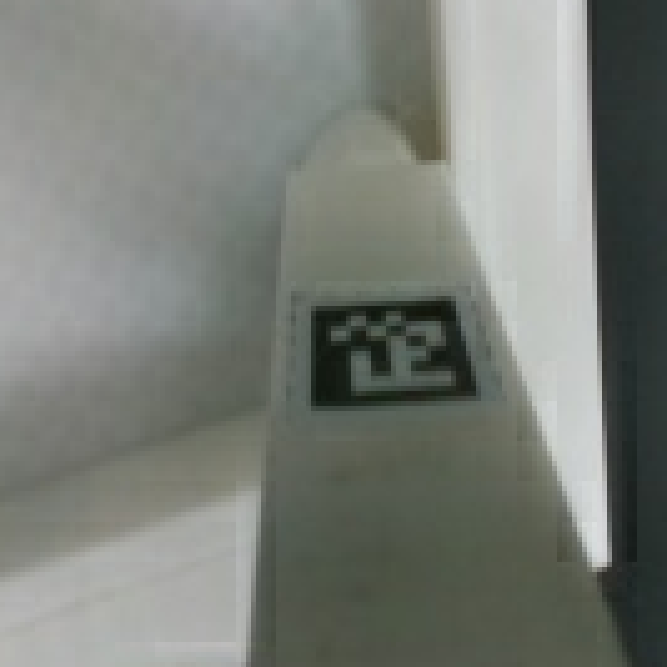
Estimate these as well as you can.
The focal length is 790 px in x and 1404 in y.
Depth reading at the point at (32, 488)?
(A) 12.5 cm
(B) 8.0 cm
(C) 30.1 cm
(D) 19.4 cm
Answer: (D)
Depth reading at the point at (173, 72)?
(A) 27.3 cm
(B) 17.8 cm
Answer: (B)
Depth reading at the point at (664, 468)?
(A) 11.9 cm
(B) 7.1 cm
(C) 20.1 cm
Answer: (C)
Depth reading at the point at (639, 142)?
(A) 4.1 cm
(B) 18.5 cm
(C) 8.7 cm
(D) 39.5 cm
Answer: (B)
Depth reading at the point at (168, 438)?
(A) 41.5 cm
(B) 9.0 cm
(C) 19.4 cm
Answer: (C)
Depth reading at the point at (37, 584)?
(A) 16.0 cm
(B) 8.1 cm
Answer: (A)
